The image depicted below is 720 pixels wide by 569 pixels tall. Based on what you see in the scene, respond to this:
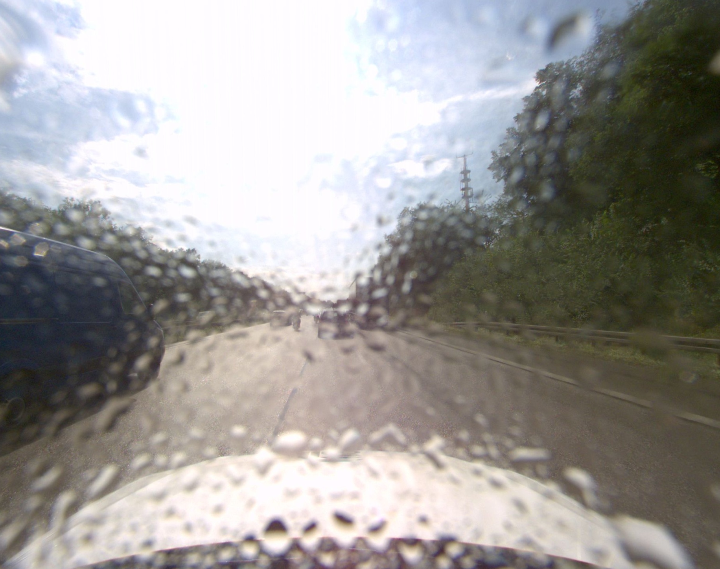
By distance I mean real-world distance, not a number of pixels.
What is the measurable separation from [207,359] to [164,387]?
14.7 feet

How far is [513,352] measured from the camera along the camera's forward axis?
13474 mm

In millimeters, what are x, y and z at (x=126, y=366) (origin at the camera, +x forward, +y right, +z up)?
(6765, -4452, -1540)

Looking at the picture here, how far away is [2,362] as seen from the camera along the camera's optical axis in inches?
161

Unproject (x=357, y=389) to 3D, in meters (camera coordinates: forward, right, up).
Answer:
(7.16, -0.07, -1.98)

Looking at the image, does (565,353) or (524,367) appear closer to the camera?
(524,367)

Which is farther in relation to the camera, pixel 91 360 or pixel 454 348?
pixel 454 348

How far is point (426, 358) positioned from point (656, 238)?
1299 cm

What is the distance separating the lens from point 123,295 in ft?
22.7

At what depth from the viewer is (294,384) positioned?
7580 mm

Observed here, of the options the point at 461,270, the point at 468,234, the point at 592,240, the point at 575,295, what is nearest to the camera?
the point at 575,295

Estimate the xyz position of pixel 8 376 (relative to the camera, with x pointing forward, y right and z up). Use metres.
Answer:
(4.16, -4.25, -1.09)

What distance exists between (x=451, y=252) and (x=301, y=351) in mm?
41895

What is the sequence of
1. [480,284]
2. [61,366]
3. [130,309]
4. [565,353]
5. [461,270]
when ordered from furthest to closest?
[461,270]
[480,284]
[565,353]
[130,309]
[61,366]

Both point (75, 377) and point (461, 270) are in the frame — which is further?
point (461, 270)

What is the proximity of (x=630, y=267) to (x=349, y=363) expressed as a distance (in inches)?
467

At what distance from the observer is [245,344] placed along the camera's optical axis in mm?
16518

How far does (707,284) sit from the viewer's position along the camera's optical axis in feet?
45.4

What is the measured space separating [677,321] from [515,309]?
33.1 feet

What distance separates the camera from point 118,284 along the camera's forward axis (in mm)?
6834

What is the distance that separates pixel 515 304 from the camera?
23.6m

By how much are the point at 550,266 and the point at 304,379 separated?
17.6 m

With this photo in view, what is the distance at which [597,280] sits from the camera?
16831 mm
